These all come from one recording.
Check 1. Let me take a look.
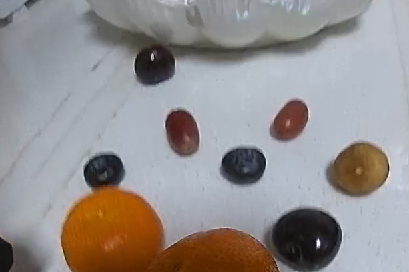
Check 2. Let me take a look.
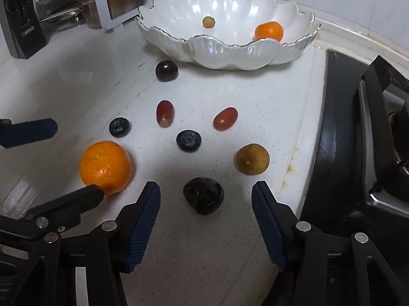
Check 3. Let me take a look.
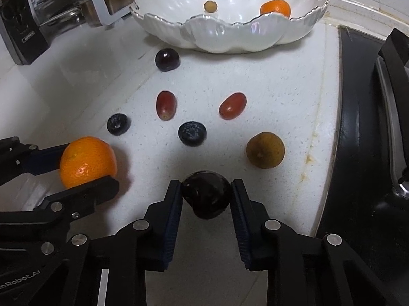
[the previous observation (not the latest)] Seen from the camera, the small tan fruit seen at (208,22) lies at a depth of 35cm.
